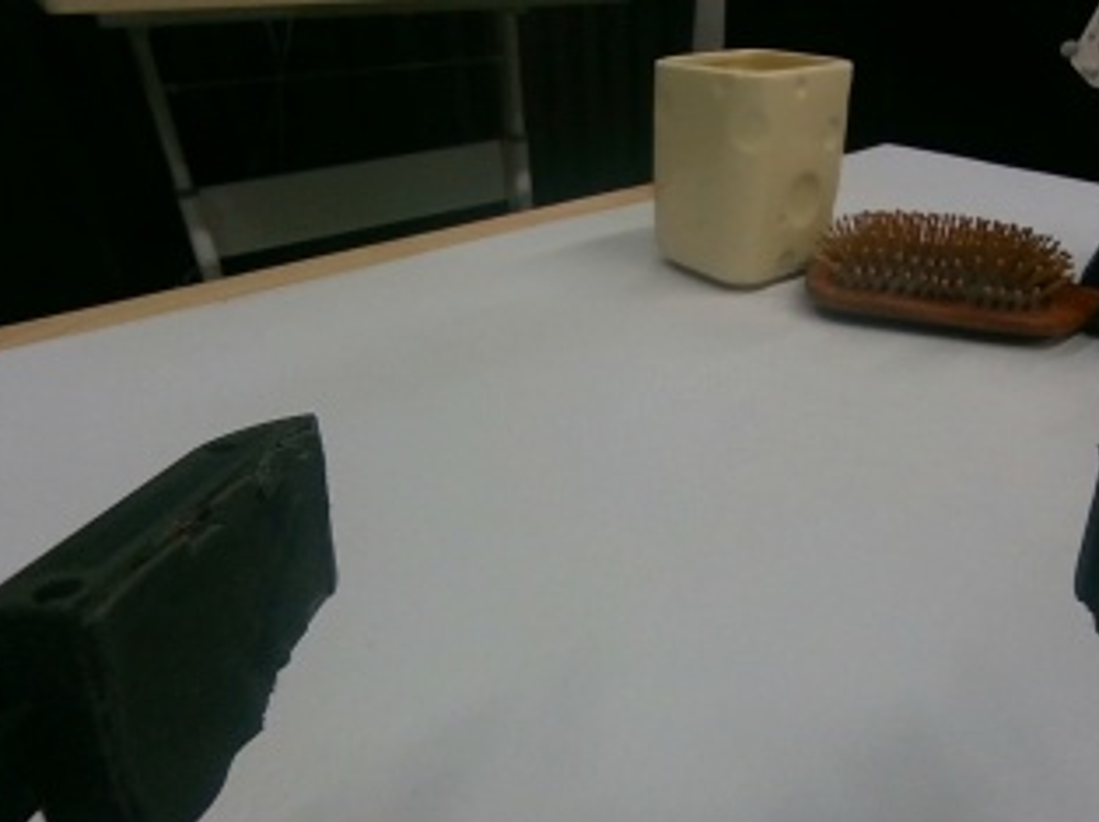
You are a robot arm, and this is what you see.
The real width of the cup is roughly 0.10 meters.
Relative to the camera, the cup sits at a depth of 0.37 meters.
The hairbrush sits 0.36 meters from the camera.
